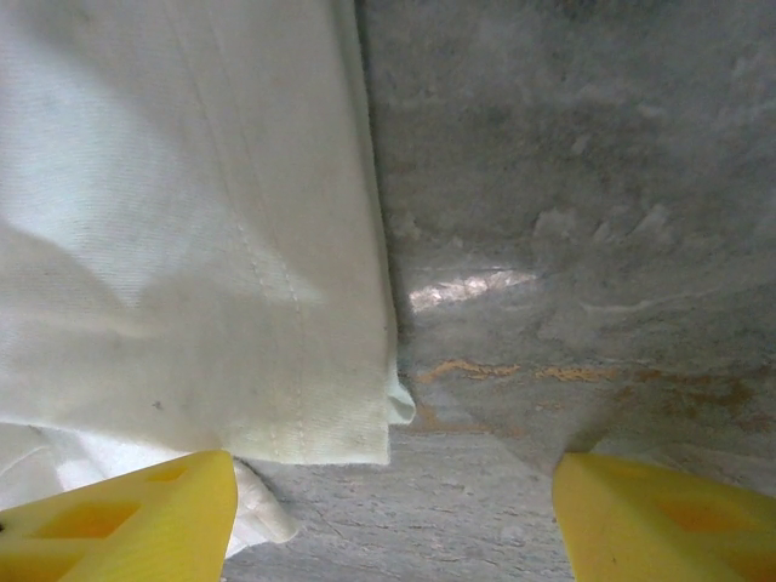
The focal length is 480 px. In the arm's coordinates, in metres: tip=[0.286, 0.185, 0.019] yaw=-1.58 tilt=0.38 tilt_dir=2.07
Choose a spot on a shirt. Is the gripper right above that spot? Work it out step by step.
Shirt: pixel (218, 267)
Spot straight below the gripper: (407, 438)
Gap right in the image: about -0.033 m
Gap up in the image: about 0.039 m
Image right, in the arm's axes = (cos(yaw), sin(yaw)) = (cos(-1.58), sin(-1.58)) = (-0.009, -1.000)
Image up, in the arm's axes = (-sin(yaw), cos(yaw)) = (1.000, -0.009)
Move = gap right * image right + gap up * image up = -0.033 * (-0.009, -1.000) + 0.039 * (1.000, -0.009) = (0.039, 0.033) m
Target = tip + move = (0.286, 0.185) + (0.039, 0.033) = (0.325, 0.218) m
Distance to move = sqrt(0.039^2 + 0.033^2) = 0.051 m
Lined up (within 0.02 m)? 0.051 >= 0.02, so no
